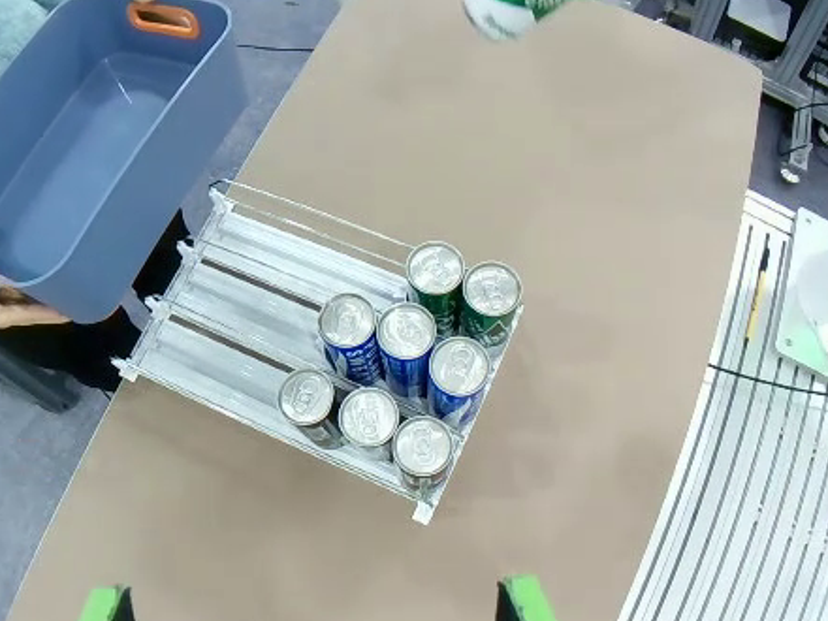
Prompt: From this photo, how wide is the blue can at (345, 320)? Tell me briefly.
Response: A grasp on the blue can at (345, 320) requires a jaw opening of about 4.4 centimetres.

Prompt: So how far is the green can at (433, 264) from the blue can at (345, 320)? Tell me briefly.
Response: Straight-line distance, the green can at (433, 264) to the blue can at (345, 320): 9.4 centimetres.

